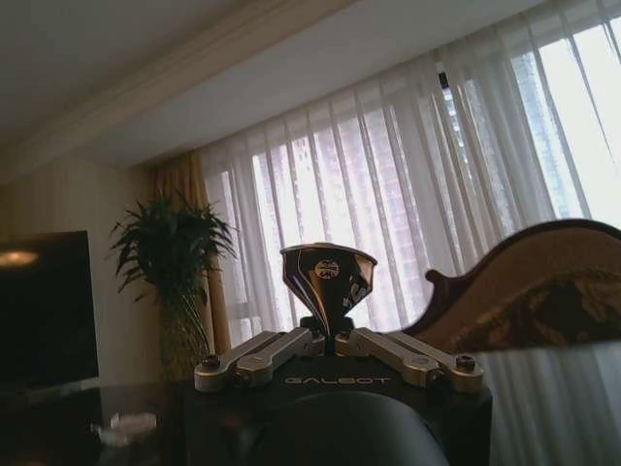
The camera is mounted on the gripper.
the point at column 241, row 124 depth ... 2801 millimetres
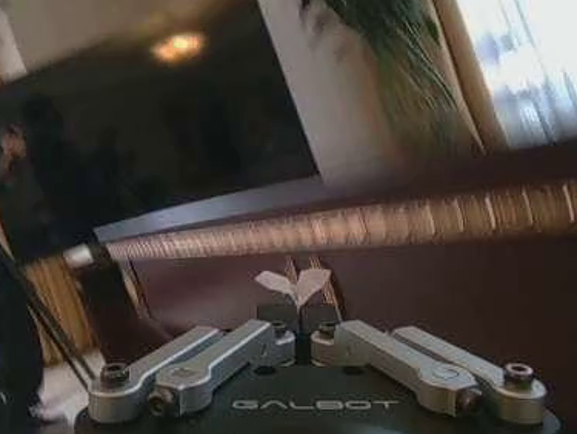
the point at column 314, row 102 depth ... 3150 millimetres
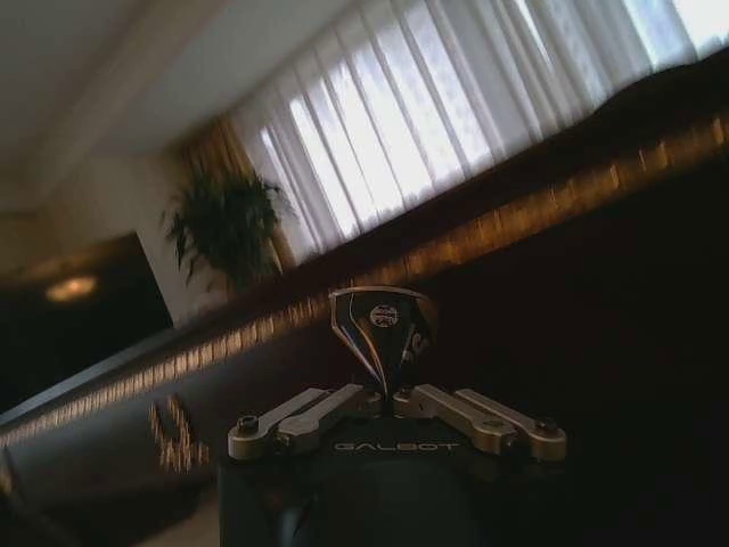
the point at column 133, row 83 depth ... 2443 millimetres
